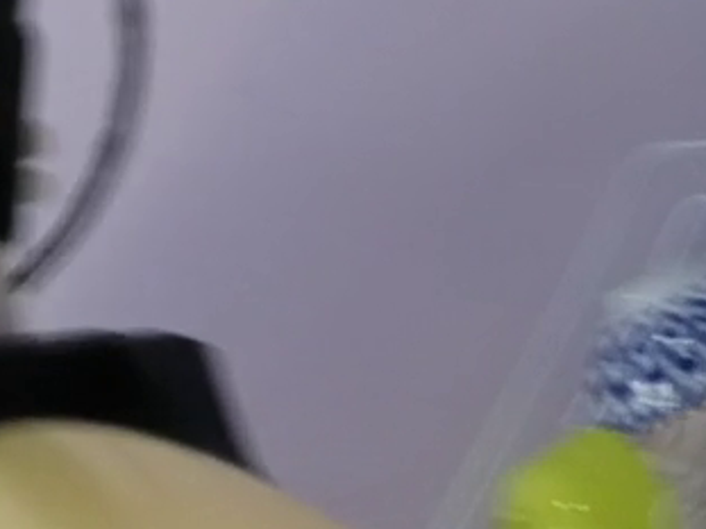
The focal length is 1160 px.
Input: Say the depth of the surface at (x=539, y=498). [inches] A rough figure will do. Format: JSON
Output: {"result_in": 20}
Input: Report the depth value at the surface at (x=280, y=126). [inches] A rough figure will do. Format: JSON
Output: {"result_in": 25}
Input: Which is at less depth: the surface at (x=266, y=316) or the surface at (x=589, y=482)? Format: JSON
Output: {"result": "surface at (x=589, y=482)"}
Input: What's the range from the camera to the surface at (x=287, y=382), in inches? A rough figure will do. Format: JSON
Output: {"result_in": 26}
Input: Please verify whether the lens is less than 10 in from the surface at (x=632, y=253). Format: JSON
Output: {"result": false}
